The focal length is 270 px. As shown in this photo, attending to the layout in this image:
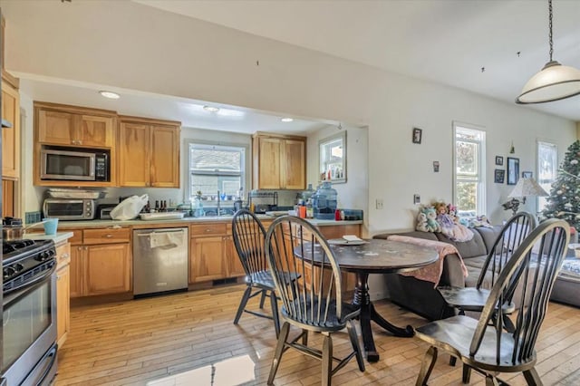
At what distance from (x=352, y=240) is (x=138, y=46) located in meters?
2.41

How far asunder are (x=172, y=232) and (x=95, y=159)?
1.30 meters

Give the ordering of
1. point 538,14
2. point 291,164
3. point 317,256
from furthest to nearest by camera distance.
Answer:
point 291,164
point 538,14
point 317,256

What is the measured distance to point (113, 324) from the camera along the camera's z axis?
2.54m

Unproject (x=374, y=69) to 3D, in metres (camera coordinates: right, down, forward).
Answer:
(0.99, -1.45, 3.19)

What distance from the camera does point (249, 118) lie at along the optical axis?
3.61 metres

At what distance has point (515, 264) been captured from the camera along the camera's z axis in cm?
107

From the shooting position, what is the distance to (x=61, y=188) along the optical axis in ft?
11.0

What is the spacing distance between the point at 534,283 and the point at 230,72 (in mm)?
2549

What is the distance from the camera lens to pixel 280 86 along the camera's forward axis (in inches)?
106

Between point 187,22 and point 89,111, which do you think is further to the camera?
point 89,111

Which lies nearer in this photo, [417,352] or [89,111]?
[417,352]

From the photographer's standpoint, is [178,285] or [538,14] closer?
[538,14]

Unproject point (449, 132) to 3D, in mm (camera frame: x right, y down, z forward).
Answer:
(2175, -824, 3721)

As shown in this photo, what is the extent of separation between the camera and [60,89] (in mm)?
2662

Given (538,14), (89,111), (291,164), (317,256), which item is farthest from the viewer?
(291,164)

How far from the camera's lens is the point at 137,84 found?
2174mm

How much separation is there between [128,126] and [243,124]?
1499 mm

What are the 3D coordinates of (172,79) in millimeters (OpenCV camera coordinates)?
(-983, -953, 2279)

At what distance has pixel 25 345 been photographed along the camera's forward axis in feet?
4.55

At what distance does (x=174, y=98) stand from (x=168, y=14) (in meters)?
0.67

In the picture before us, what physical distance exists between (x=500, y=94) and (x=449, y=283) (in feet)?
10.8

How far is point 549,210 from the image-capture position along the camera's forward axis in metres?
4.61
